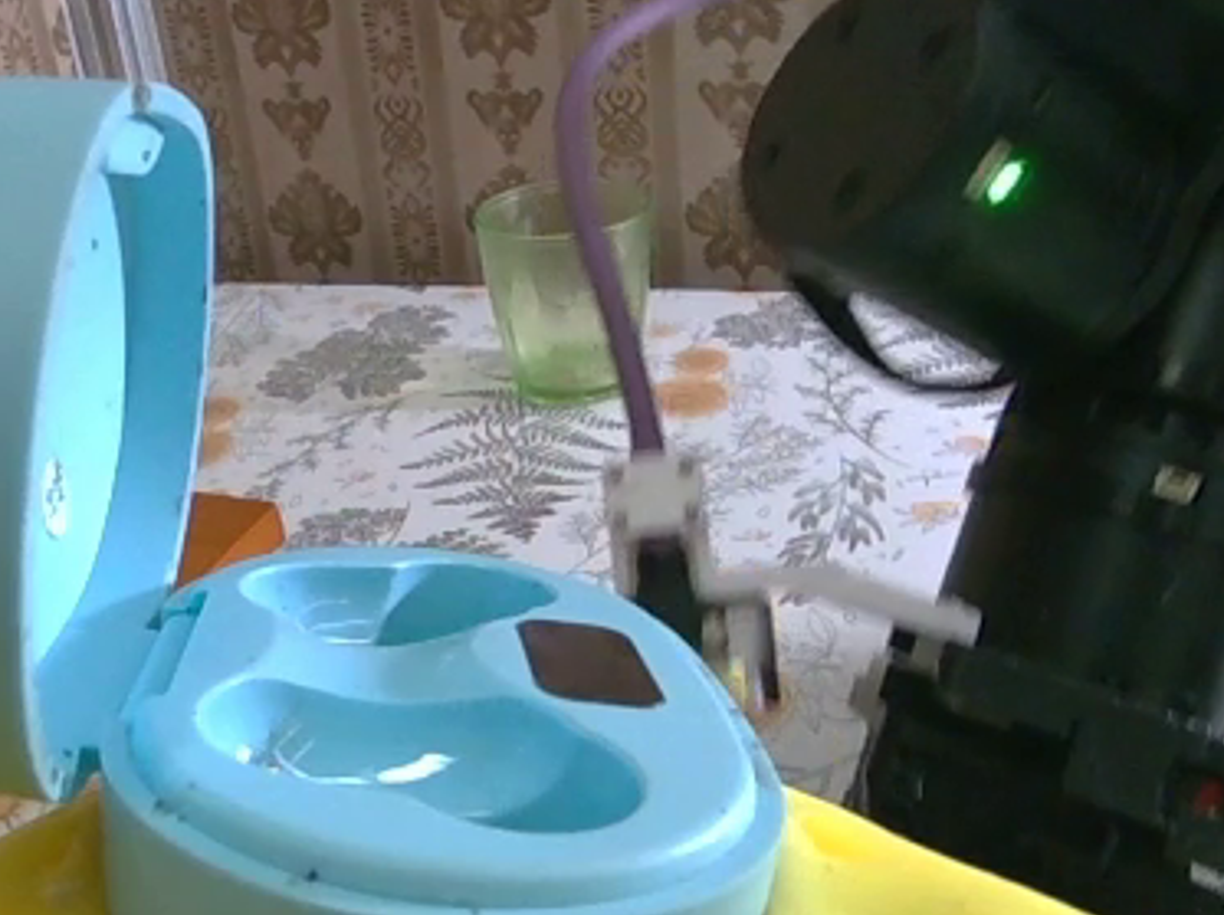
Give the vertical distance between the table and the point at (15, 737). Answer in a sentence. The point at (15, 737) is 9.3 in above the table.
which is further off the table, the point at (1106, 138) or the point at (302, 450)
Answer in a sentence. Of the point at (1106, 138) and the point at (302, 450), the point at (1106, 138) is higher.
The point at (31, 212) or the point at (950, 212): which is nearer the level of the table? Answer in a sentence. Of the point at (31, 212) and the point at (950, 212), the point at (950, 212) is lower.
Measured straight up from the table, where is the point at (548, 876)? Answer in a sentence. Relative to the table, the height of the point at (548, 876) is 9.2 in.
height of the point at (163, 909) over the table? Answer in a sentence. Relative to the table, the height of the point at (163, 909) is 9.1 in.
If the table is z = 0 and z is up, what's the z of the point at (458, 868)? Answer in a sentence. Measured up from the table, the point at (458, 868) is at 9.2 in.
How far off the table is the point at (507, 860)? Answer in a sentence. The point at (507, 860) is 9.2 in above the table.
